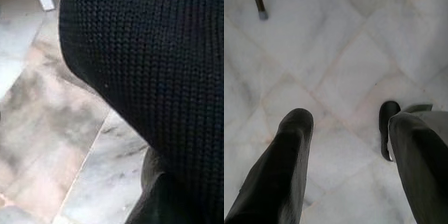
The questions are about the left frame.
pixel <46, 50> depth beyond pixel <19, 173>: 0.238 metres
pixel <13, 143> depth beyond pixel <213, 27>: 0.918 metres
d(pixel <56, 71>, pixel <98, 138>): 0.274 metres
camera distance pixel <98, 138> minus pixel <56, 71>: -0.167 metres
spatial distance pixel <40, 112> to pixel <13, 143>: 0.107 metres
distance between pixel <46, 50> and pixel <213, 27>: 1.132 metres
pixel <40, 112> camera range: 1.024 metres
